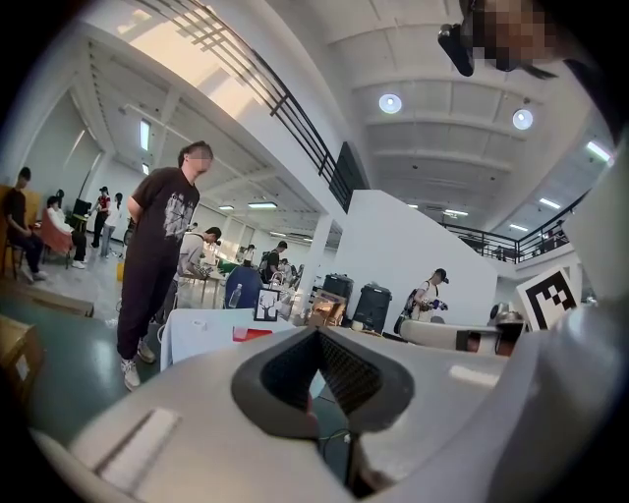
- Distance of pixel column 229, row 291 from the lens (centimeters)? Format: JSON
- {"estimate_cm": 136.6}
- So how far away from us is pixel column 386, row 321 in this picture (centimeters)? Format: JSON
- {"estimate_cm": 279.1}
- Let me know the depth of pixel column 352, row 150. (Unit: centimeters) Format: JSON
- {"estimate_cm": 386.7}
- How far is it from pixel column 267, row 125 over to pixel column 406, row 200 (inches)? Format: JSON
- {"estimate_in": 247.8}
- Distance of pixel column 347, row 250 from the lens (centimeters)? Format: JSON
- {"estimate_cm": 365.7}
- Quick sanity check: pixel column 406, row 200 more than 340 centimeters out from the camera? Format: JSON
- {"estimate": true}
